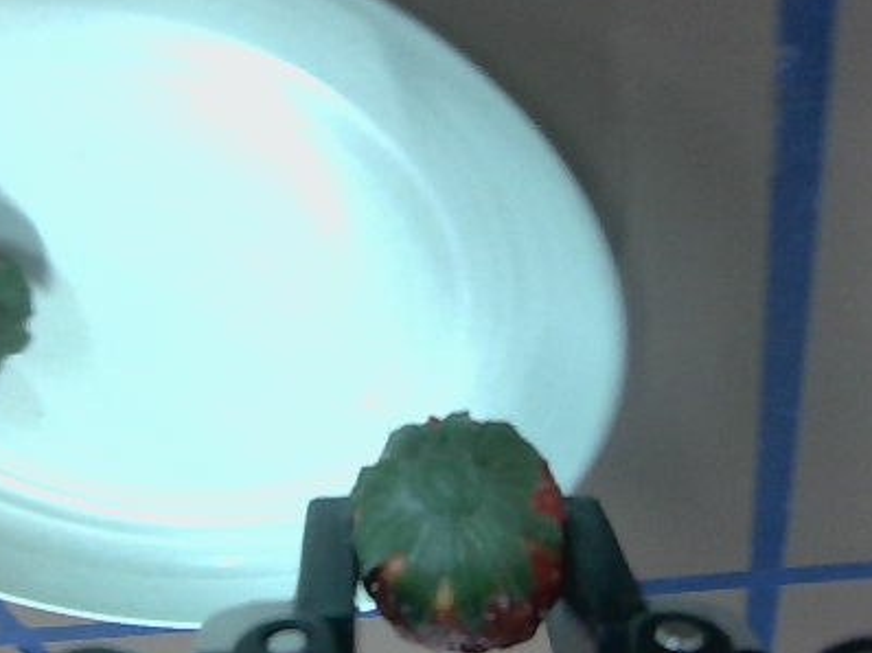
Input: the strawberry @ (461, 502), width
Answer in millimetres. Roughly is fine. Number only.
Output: 28
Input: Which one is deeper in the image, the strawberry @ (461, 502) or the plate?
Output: plate
